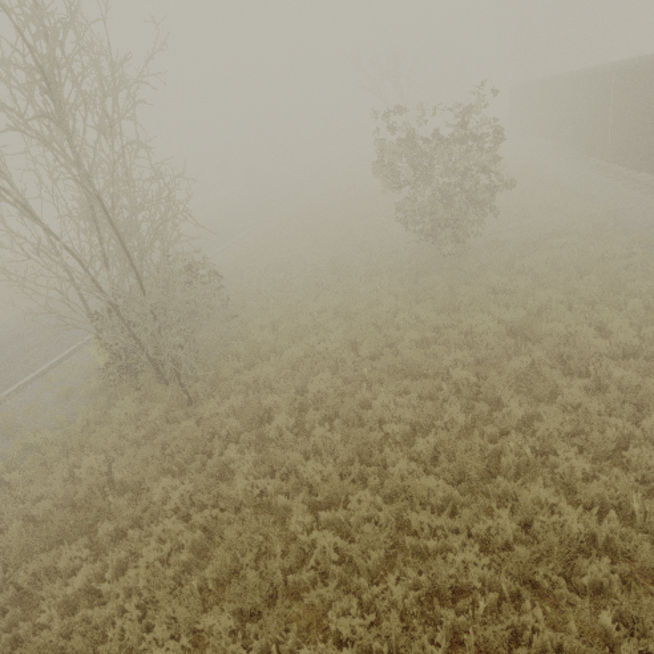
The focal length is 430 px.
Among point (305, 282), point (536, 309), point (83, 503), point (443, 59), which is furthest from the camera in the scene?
point (443, 59)

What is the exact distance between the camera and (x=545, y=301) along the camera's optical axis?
37.5ft

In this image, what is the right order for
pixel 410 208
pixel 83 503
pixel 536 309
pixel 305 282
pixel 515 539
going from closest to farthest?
pixel 515 539 → pixel 83 503 → pixel 536 309 → pixel 410 208 → pixel 305 282

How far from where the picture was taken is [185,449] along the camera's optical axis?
8.61 metres

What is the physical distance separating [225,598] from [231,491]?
5.00 feet

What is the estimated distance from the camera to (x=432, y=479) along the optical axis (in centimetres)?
657

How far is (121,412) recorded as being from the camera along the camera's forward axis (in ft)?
33.3

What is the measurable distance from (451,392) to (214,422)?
510 centimetres

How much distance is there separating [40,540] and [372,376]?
692 cm

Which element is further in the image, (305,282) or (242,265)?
(242,265)

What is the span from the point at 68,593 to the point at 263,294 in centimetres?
1089

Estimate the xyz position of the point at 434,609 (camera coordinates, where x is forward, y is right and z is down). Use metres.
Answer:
(5.44, 1.35, 3.52)

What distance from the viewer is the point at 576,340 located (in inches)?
372

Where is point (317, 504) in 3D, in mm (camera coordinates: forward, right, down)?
(7231, -158, 2954)

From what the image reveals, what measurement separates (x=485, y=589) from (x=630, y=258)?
11543mm

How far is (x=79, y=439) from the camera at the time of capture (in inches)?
382

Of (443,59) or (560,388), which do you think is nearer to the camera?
(560,388)

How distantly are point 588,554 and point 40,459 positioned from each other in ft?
34.9

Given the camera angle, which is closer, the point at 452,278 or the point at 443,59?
the point at 452,278

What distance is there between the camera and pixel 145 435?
32.4 ft

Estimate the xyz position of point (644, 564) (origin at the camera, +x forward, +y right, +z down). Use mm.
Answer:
(5338, 3934, 2928)
